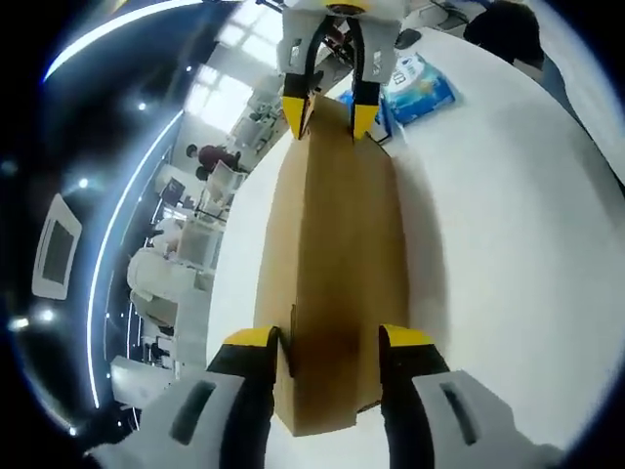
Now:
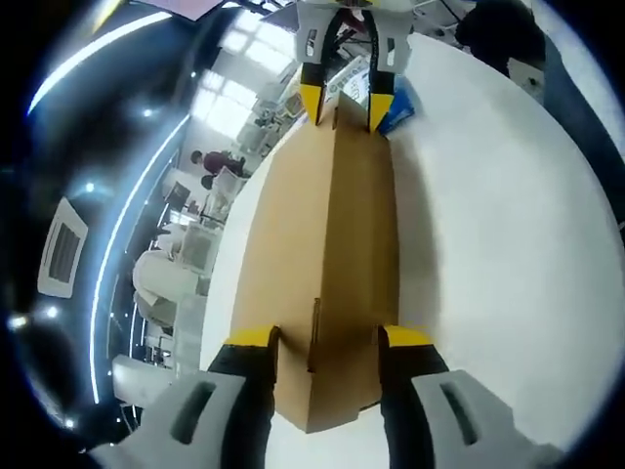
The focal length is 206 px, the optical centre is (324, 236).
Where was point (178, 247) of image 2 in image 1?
[174, 245]
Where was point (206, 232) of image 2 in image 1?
[204, 226]
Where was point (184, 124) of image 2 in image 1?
[177, 119]
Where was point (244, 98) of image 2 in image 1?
[239, 92]
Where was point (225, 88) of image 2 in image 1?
[219, 83]
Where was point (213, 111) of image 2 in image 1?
[207, 106]
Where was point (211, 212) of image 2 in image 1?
[206, 207]
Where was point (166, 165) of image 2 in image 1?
[159, 161]
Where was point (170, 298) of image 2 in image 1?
[167, 297]
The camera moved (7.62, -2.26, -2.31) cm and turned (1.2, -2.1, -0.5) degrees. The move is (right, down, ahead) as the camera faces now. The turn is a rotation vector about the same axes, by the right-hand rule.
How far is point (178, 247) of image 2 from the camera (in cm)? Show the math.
Match in image 1: (174, 245)
Lens distortion: too large to triangulate
Depth ≈ 190.0 cm
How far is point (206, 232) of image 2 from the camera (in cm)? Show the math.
Match in image 1: (204, 226)
Lens distortion: too large to triangulate
Depth ≈ 184.8 cm
